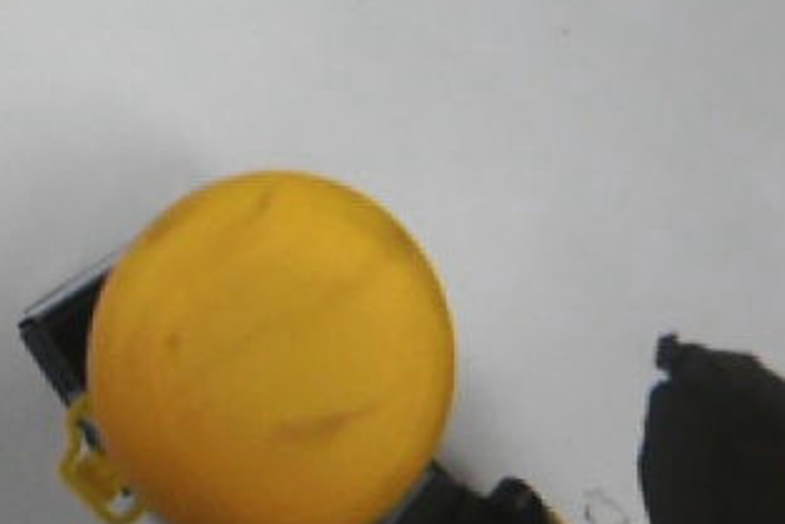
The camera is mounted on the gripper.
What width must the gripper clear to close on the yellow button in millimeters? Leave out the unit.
39

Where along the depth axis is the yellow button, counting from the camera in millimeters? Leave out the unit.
126

